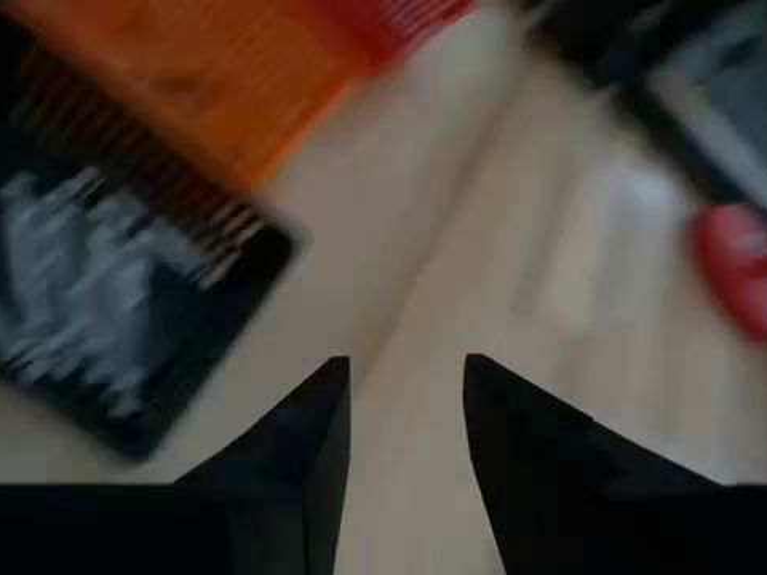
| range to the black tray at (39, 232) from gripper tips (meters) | 0.178 |
